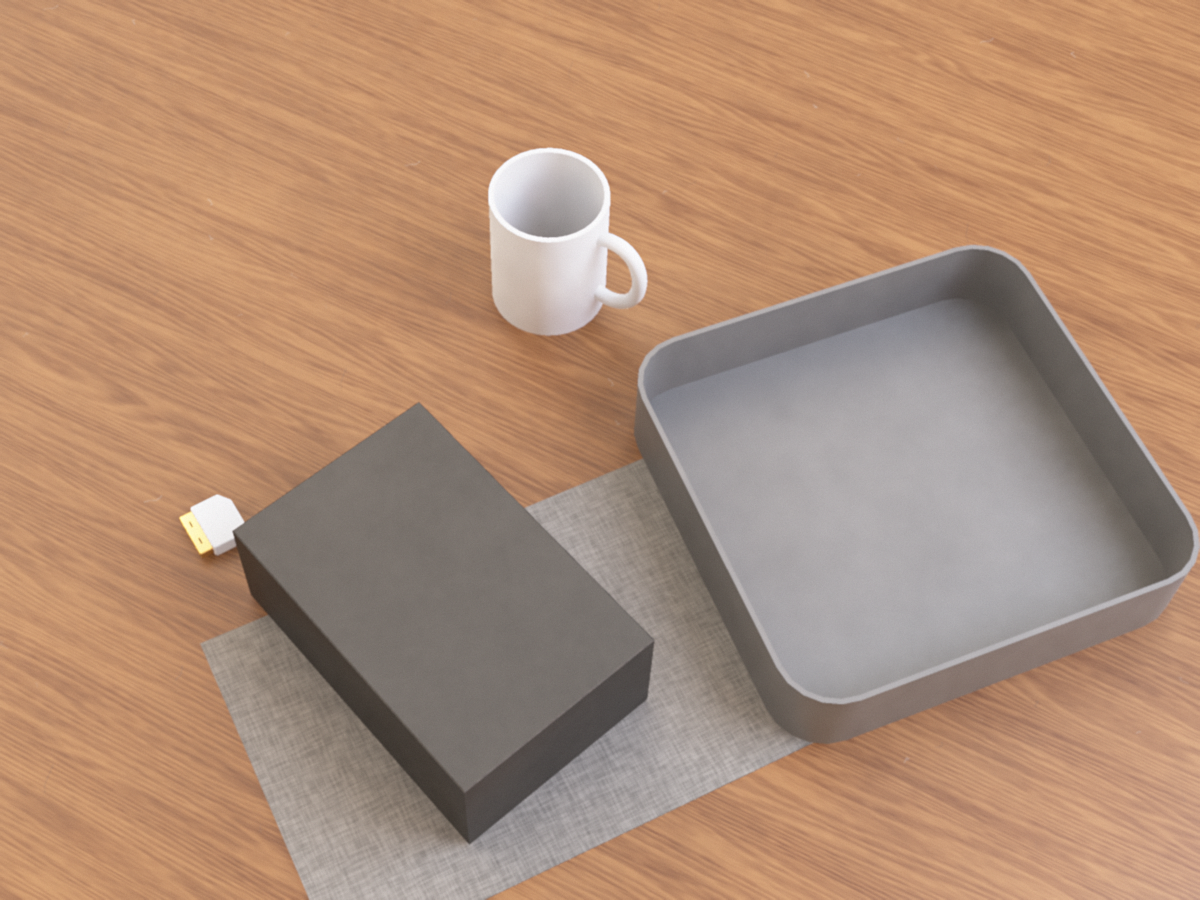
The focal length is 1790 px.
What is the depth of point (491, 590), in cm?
105.1
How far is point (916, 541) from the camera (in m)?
1.170
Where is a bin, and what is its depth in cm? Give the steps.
Position in the image: (907, 490)
Endpoints: (695, 563), (1115, 402)
Span in pixels = sqrt((1115 - 695)^2 + (563 - 402)^2) = 450 px
Physical span: about 29.6 cm
Distance from the camera = focal length * physical span / span in pixels = 1790 * 29.6 / 450 = 117.7 cm
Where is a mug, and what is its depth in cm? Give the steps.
Position in the image: (554, 267)
Endpoints: (517, 156), (585, 323)
Span in pixels = sqrt((585 - 517)^2 + (323 - 156)^2) = 180 px
Physical span: about 12.6 cm
Distance from the camera = focal length * physical span / span in pixels = 1790 * 12.6 / 180 = 125.3 cm
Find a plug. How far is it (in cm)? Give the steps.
Position in the image: (212, 525)
Endpoints: (191, 539), (237, 512)
Span in pixels = sqrt((237 - 191)^2 + (539 - 512)^2) = 53 px
Physical span: about 3.4 cm
Distance from the camera = focal length * physical span / span in pixels = 1790 * 3.4 / 53 = 114.8 cm
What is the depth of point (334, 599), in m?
1.045
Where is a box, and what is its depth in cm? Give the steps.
Position in the image: (445, 618)
Endpoints: (322, 468), (574, 757)
Span in pixels = sqrt((574 - 322)^2 + (757 - 468)^2) = 383 px
Physical span: about 23.2 cm
Distance from the camera = focal length * physical span / span in pixels = 1790 * 23.2 / 383 = 108.4 cm
